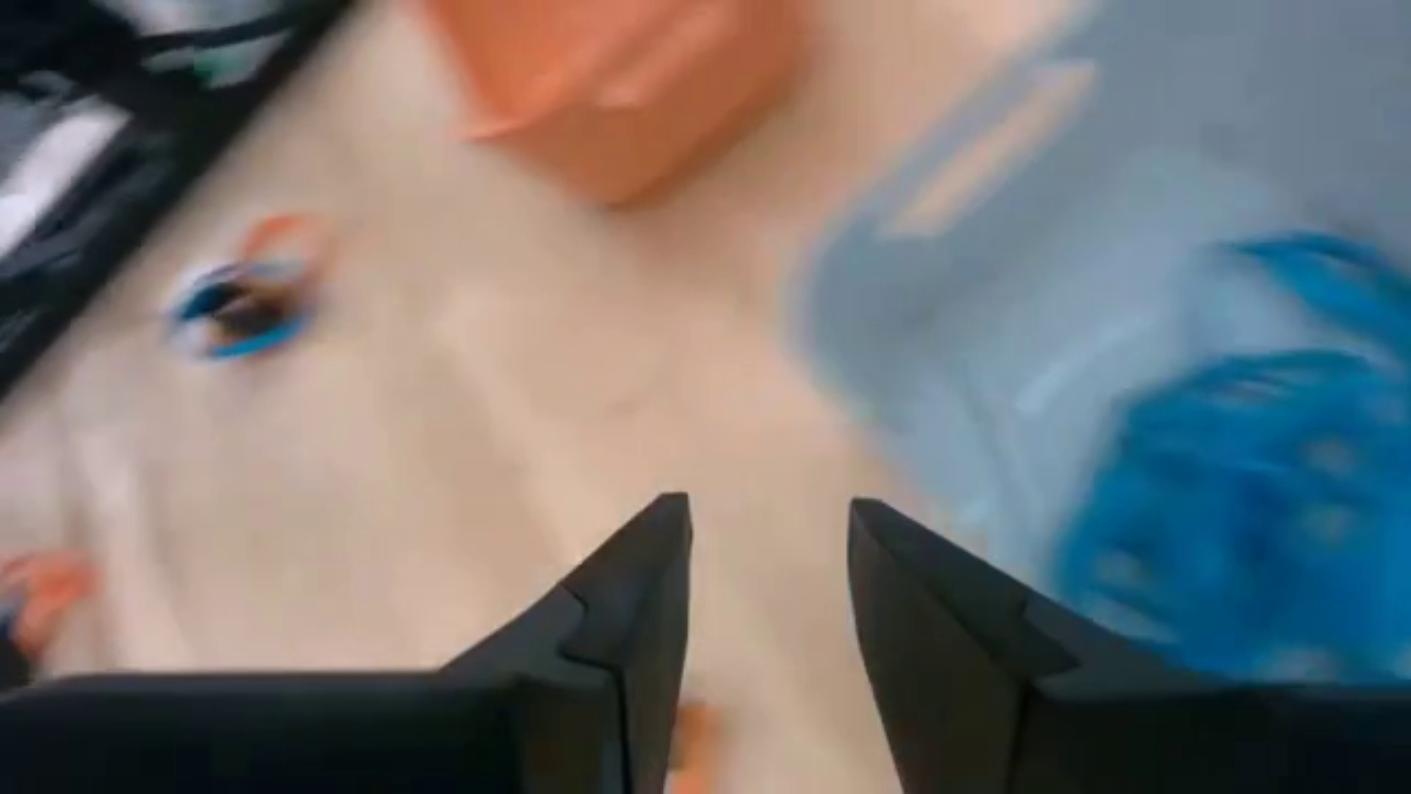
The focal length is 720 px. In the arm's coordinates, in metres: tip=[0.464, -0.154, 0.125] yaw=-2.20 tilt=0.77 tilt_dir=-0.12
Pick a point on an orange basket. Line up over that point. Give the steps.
Orange basket: pixel (614, 87)
Spot straight below the gripper: (921, 570)
Gap right in the image ~ -0.071 m
Gap up in the image ~ 0.146 m
Image right, in the arm's axes = (cos(yaw), sin(yaw)) = (cos(-2.20), sin(-2.20)) = (-0.589, -0.808)
Image up, in the arm's axes = (-sin(yaw), cos(yaw)) = (0.808, -0.589)
Move = gap right * image right + gap up * image up = -0.071 * (-0.589, -0.808) + 0.146 * (0.808, -0.589) = (0.160, -0.029) m
Goal = tip + move = (0.464, -0.154) + (0.160, -0.029) = (0.624, -0.183) m
Length of the move = sqrt(0.160**2 + (-0.029)**2) = 0.163 m
Already lined up (within 0.02 m)? 0.163 >= 0.02, so no
